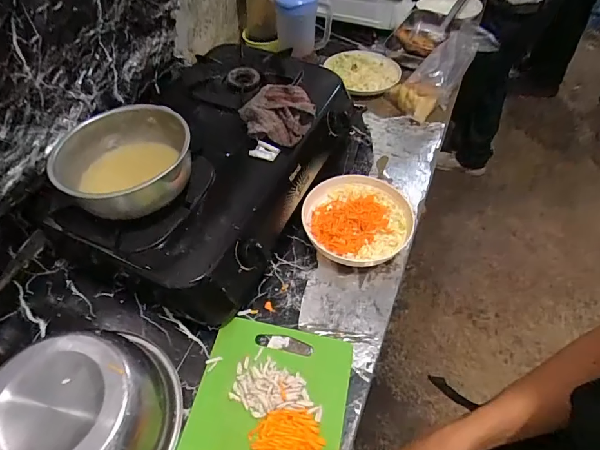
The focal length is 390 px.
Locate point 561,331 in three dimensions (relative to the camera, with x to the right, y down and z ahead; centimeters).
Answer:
(88.2, 36.1, 136.3)

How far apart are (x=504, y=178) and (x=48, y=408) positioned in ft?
6.447

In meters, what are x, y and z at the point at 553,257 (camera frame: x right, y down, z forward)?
(0.971, 0.125, 1.546)

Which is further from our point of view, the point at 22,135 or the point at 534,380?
the point at 22,135

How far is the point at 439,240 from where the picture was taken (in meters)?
1.579

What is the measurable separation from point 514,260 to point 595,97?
1.368m

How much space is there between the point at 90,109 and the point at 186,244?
28.2cm

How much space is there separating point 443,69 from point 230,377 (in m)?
0.772

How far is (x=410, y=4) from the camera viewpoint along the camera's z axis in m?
1.068

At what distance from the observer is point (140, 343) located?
0.576 metres

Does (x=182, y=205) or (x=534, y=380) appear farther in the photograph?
(x=182, y=205)

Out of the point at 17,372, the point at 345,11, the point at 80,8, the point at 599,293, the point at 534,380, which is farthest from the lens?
the point at 599,293

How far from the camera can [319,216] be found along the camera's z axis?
702 mm

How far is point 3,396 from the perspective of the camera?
1.302 ft

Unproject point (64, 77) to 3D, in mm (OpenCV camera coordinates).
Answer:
(-360, -225, 584)

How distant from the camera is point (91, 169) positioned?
0.571 m

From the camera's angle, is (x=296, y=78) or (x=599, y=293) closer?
(x=296, y=78)

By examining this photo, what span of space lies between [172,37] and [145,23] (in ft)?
0.249

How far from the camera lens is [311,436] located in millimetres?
499

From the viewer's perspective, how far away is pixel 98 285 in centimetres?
63.4

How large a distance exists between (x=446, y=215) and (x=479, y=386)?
0.650 m

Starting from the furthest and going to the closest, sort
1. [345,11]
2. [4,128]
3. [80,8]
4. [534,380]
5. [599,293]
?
1. [599,293]
2. [345,11]
3. [80,8]
4. [4,128]
5. [534,380]

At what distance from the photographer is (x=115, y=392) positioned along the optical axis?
17.55 inches
